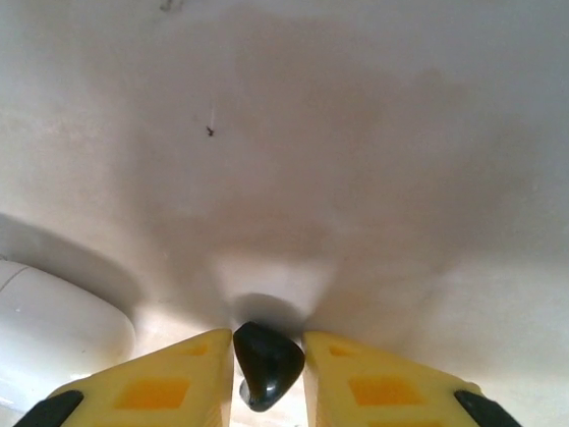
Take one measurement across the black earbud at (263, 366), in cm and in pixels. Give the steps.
Real size ≈ 1.7 cm
Opposite edges: (233, 336), (287, 390)
Apparent size = √((287 - 233)² + (390 - 336)²) = 76 px
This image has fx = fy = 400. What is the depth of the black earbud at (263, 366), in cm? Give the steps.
Depth = focal length × real size / apparent size = 400 × 1.7 / 76 = 8.9 cm
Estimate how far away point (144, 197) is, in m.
0.077
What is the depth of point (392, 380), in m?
0.070
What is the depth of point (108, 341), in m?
0.088
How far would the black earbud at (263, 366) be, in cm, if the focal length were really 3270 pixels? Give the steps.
Depth = focal length × real size / apparent size = 3270 × 1.7 / 76 = 73.1 cm
